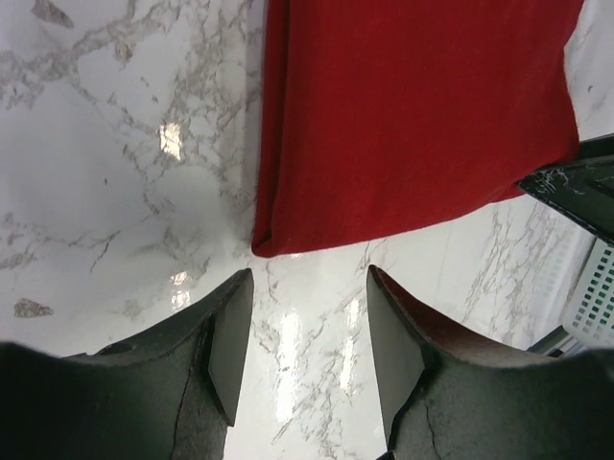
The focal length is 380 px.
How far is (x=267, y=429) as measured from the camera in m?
0.217

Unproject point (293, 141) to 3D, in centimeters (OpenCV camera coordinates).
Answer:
(-0.8, -3.6, 15.1)

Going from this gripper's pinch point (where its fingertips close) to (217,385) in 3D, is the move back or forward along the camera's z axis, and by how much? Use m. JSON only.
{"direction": "back", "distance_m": 0.056}

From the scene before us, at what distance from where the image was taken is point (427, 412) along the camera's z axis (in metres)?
0.072

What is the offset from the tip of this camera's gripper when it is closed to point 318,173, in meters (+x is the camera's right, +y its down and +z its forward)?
(0.004, -0.042, 0.005)

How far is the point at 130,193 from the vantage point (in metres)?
0.129

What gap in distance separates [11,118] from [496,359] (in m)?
0.133

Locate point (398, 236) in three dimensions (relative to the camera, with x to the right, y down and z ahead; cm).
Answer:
(5.3, 0.3, 23.0)

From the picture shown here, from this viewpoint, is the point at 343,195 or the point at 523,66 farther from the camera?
the point at 523,66

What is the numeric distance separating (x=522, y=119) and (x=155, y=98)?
0.675 ft

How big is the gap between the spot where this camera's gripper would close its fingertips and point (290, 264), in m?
0.037

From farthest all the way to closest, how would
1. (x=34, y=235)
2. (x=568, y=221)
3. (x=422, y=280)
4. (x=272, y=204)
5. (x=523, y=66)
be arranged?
(x=568, y=221)
(x=422, y=280)
(x=523, y=66)
(x=272, y=204)
(x=34, y=235)

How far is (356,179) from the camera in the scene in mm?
166

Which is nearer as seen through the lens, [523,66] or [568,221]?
[523,66]

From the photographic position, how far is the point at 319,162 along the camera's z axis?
6.03 inches

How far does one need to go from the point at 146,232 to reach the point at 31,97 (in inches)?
2.10

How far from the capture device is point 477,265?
0.309m

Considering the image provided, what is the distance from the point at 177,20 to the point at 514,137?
0.194 m

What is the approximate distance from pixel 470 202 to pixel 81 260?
19.7cm

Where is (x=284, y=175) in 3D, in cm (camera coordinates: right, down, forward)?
(-1.1, -2.3, 15.5)

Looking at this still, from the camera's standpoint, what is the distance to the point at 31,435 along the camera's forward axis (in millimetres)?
37

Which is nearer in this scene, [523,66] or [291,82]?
[291,82]

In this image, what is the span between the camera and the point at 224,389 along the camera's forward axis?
100mm

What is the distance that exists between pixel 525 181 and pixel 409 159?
0.354 feet

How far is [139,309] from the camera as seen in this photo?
14.5 centimetres

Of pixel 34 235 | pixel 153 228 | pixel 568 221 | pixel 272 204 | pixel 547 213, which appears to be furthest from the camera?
pixel 568 221

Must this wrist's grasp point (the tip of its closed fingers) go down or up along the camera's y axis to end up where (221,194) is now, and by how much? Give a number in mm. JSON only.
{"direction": "up", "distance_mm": 33}
